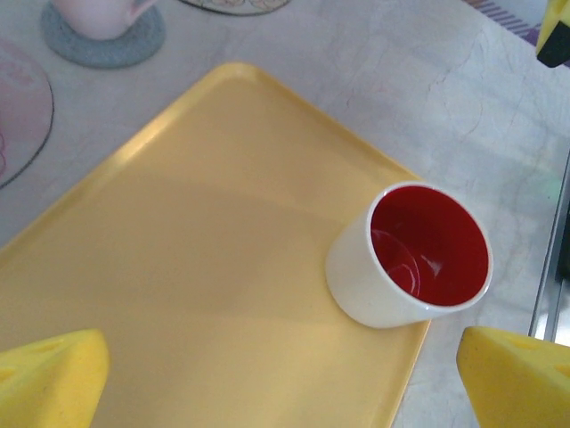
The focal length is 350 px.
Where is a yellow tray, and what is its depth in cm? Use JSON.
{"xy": [187, 249], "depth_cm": 25.6}
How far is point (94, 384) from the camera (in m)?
0.088
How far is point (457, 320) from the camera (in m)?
0.284
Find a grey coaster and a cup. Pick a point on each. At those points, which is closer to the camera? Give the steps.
Grey coaster: pixel (139, 44), depth ≈ 32.2 cm
Cup: pixel (411, 262), depth ≈ 28.2 cm
Compare the depths: 28.2 < 32.2
Answer: cup
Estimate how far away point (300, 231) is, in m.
0.283
